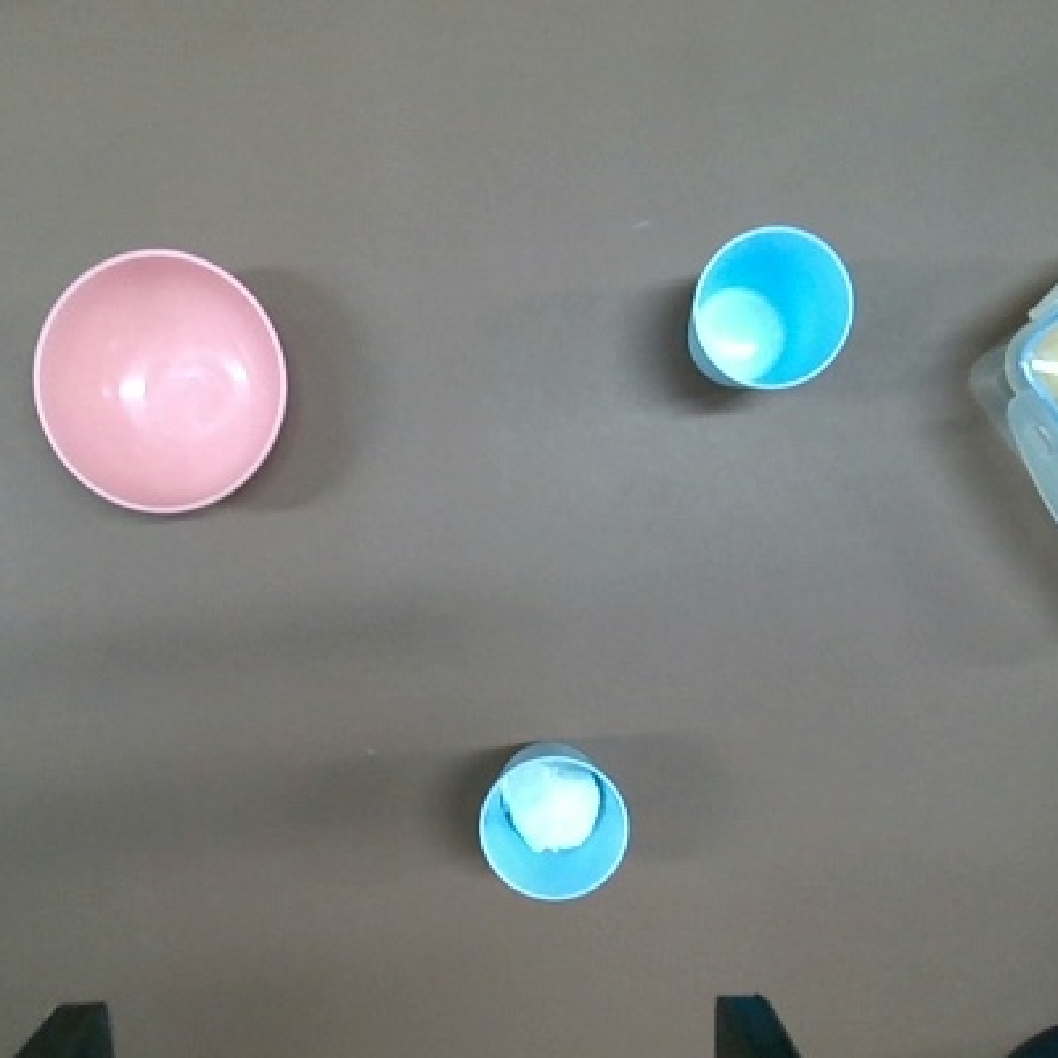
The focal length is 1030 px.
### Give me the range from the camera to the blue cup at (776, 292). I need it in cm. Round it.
55 cm

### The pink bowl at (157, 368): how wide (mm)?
134 mm

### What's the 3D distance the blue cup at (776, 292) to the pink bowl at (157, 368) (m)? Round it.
0.34 m

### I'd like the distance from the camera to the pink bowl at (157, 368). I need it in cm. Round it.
57 cm

